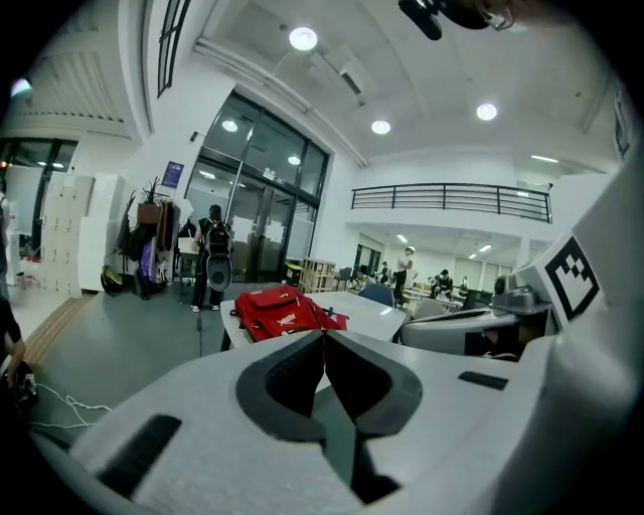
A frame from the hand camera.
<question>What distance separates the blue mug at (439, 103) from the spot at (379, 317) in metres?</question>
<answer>I don't see the blue mug anywhere in the frame.</answer>
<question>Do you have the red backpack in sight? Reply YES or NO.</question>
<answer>YES</answer>
